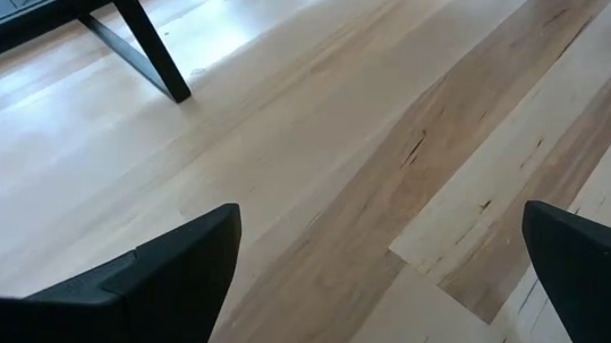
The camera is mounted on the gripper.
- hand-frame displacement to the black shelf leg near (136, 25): Left 4.7 in; up 2.2 in; forward 4.0 in.
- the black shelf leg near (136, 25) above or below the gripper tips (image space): Above.
